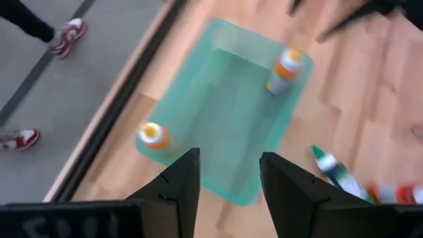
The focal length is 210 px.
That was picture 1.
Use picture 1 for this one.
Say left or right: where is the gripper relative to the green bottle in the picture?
left
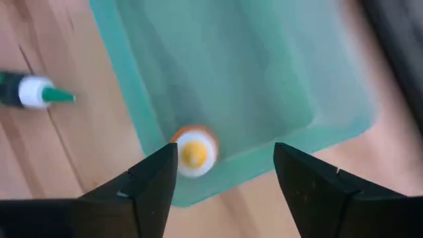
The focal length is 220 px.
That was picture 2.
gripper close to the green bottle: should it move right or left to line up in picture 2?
left
